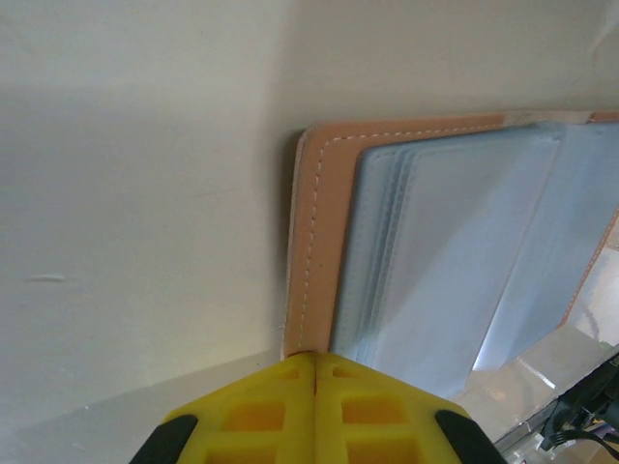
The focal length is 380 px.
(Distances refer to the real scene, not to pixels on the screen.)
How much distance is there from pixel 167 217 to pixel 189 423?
0.111 feet

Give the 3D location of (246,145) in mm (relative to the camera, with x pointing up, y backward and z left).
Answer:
(15, -65, 11)

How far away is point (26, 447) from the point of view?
6.9 centimetres

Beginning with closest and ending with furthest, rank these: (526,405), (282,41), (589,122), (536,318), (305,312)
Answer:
(282,41)
(305,312)
(589,122)
(536,318)
(526,405)

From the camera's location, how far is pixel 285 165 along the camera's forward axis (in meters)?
0.071

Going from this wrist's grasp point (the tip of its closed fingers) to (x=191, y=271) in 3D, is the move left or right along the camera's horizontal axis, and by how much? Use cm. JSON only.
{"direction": "left", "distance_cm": 2.4}

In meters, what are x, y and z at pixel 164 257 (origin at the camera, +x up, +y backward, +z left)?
(-0.005, -0.067, 0.025)

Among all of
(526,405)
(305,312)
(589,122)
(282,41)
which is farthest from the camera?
(526,405)

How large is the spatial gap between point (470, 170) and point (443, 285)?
32 mm

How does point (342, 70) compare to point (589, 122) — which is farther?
point (589, 122)

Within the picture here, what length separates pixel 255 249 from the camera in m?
0.076

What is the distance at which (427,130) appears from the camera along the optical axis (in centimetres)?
7.8

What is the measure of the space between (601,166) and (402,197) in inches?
3.82

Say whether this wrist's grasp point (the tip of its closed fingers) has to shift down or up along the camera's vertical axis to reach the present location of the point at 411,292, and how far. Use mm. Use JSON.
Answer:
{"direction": "up", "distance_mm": 20}

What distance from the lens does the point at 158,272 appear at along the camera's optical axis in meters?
0.067

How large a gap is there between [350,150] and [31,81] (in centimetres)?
4.8

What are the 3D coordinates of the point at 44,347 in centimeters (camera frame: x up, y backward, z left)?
(-1.9, -6.3, 4.4)

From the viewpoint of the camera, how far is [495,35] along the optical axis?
0.085 metres

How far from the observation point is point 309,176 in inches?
2.65

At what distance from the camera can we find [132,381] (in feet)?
0.246

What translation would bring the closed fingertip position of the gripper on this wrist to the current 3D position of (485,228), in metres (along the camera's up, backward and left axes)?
(0.036, -0.006, -0.045)

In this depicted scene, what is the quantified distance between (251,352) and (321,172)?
47 millimetres

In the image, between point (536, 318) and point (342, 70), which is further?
point (536, 318)

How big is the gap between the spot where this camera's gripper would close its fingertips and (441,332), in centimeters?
4.2

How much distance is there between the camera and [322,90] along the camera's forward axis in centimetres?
6.8

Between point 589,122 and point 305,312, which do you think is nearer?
point 305,312

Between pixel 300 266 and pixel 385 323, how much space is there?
33 millimetres
